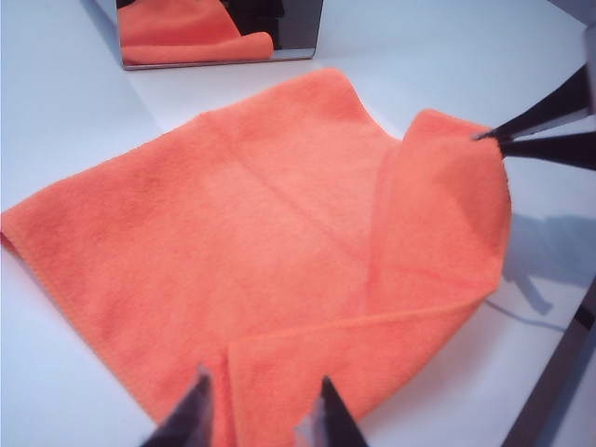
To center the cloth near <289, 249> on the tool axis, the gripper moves 0.4 cm left and 7.0 cm down.
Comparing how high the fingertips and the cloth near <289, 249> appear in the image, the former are lower.
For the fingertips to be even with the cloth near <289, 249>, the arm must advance 17.1 cm.
